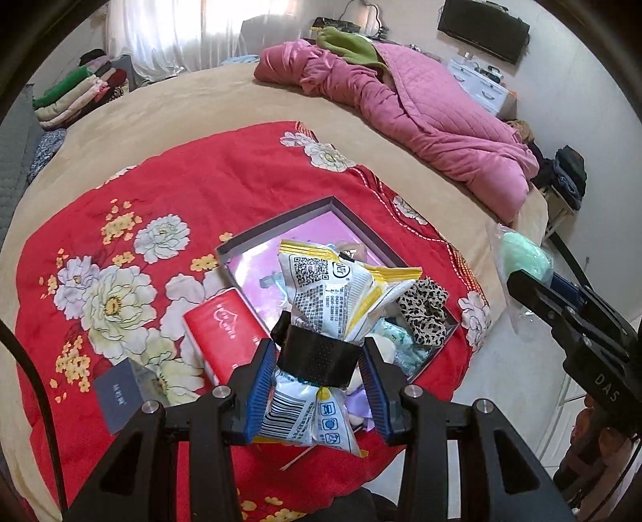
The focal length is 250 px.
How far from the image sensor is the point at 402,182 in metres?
0.531

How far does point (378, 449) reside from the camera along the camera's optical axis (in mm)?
254

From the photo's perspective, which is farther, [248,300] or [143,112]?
[143,112]

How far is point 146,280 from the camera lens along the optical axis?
0.318 m

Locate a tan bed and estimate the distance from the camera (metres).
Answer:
[200, 96], 0.721 metres

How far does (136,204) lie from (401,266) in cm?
51.9

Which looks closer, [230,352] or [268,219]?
[230,352]

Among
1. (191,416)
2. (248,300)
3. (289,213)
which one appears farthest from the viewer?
(289,213)

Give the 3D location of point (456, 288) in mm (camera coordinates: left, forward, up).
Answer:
(-240, 383, -13)

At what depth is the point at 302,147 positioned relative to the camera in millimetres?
504

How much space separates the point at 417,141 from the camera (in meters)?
0.576

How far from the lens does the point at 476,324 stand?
35.5 cm

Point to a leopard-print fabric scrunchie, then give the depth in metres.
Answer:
(425, 309), 0.289 metres

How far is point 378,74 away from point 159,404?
3.483 feet

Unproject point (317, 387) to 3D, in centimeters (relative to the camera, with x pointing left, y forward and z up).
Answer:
(0.1, 9.1, -4.2)

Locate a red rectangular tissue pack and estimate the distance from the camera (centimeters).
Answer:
(225,333), 22.0 centimeters

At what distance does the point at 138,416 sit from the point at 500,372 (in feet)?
3.896

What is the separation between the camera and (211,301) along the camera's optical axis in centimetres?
23.5

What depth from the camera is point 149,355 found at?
0.265 m

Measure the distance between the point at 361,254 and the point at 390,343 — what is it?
0.137 meters
